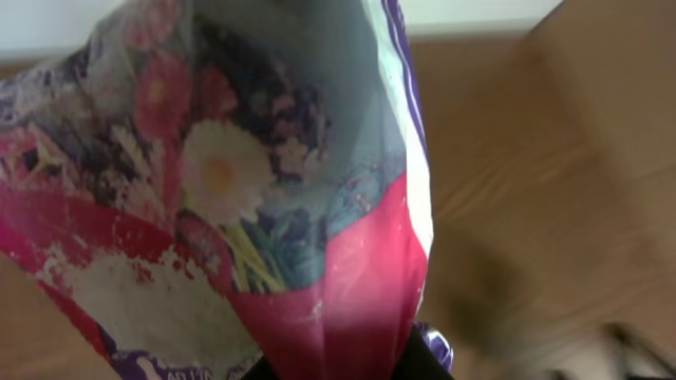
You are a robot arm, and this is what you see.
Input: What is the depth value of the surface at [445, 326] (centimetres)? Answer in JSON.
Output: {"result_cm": 47.6}
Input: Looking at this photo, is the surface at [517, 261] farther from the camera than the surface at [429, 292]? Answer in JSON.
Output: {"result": true}
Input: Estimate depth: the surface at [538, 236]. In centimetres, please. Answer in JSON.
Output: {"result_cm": 59.9}
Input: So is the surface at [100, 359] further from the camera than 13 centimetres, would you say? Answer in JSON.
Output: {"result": true}
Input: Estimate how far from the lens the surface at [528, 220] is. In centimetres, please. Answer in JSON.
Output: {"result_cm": 60.4}
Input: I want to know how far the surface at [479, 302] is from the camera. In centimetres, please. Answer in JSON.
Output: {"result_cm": 50.9}
